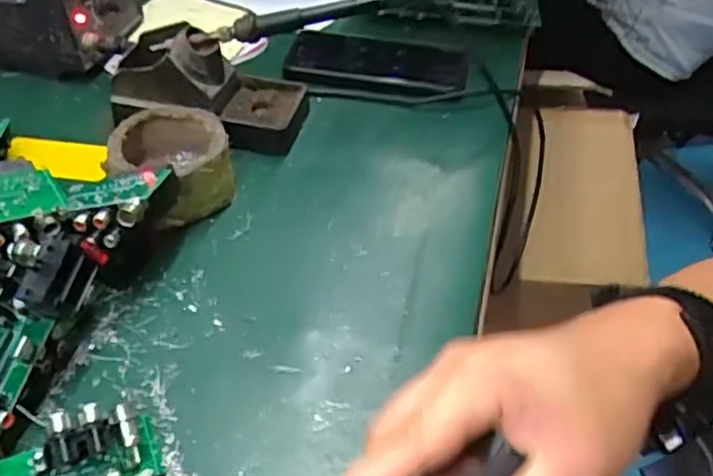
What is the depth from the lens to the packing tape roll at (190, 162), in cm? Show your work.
Opposite edges: (104, 168), (233, 169)
Real size parallel to the image plane: about 9.3 cm
Size in pixels = sqrt((233 - 104)^2 + (169 - 168)^2) = 129 px
Focal length: about 660 px
Distance = focal length * real size / size in pixels = 660 * 9.3 / 129 = 47.6 cm
